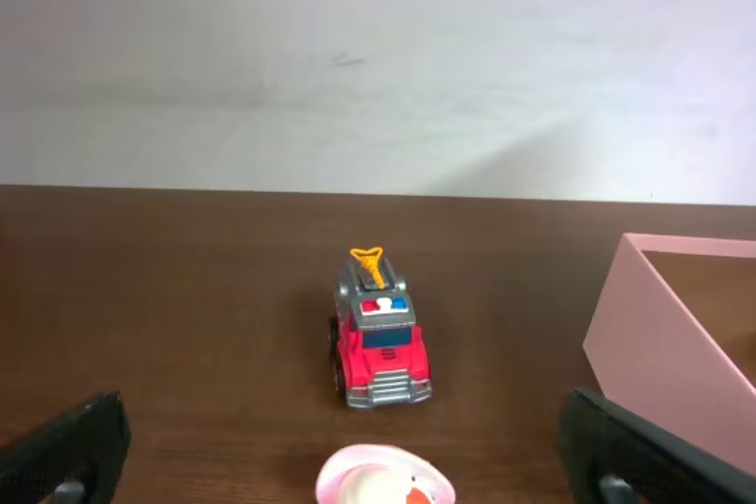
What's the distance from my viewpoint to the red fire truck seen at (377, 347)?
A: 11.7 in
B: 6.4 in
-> A: 11.7 in
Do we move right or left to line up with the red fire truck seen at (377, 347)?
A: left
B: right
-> B: right
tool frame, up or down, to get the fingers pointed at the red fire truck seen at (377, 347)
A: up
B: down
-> B: down
